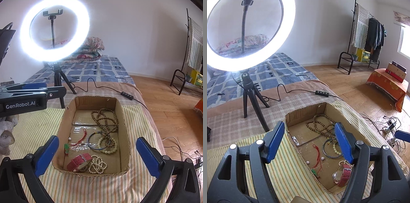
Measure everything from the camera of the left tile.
Would you say the cardboard box at (121, 119) lies more than 20 cm from where the camera is? Return a boolean.

True

What distance is the surface at (171, 79) from the camera at, in cm?

Around 163.8 cm

Which is farther away in this picture, the surface at (172, 126) or the surface at (163, 69)?

The surface at (163, 69)

